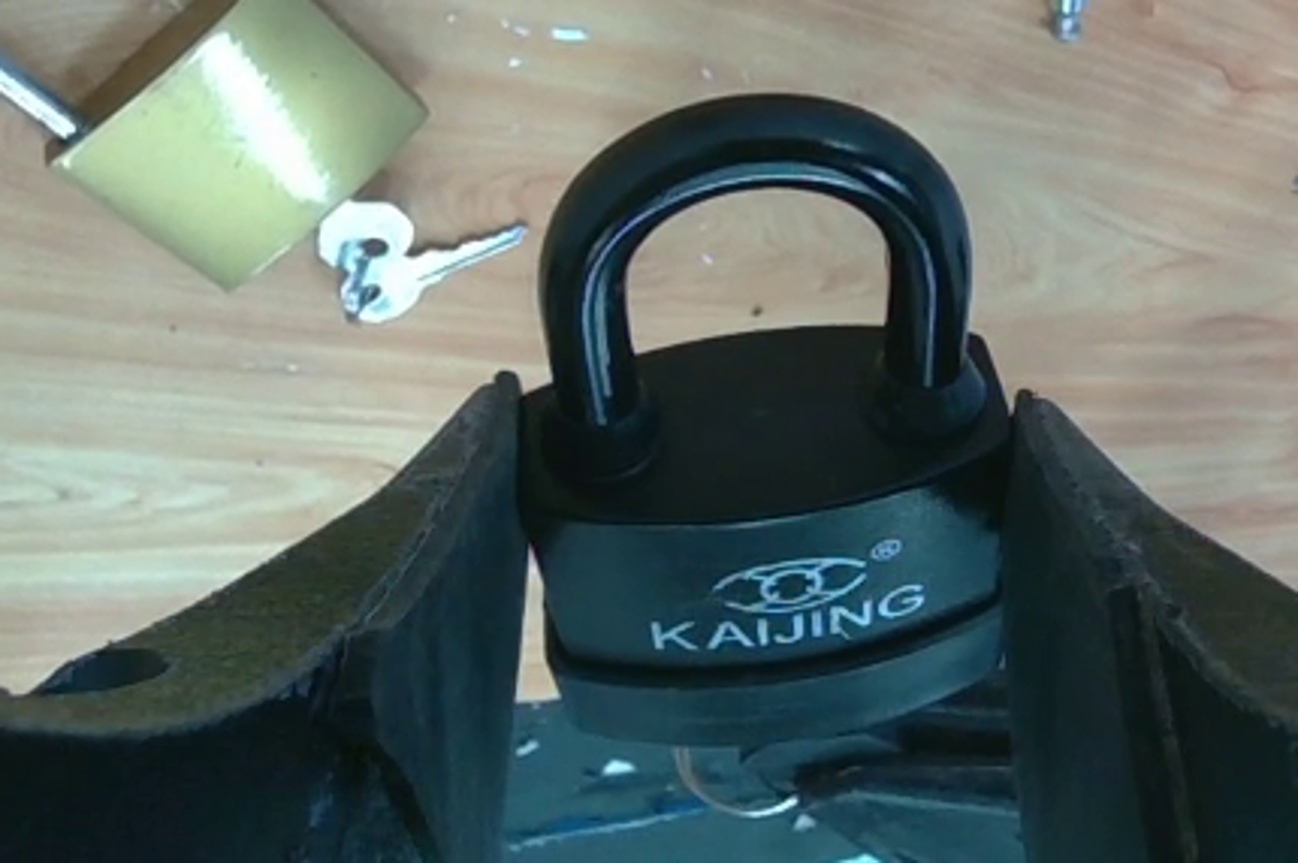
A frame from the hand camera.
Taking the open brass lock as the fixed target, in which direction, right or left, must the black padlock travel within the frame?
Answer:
Left
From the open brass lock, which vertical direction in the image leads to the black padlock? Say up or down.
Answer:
Down
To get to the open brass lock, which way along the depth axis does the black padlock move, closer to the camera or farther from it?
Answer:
Farther
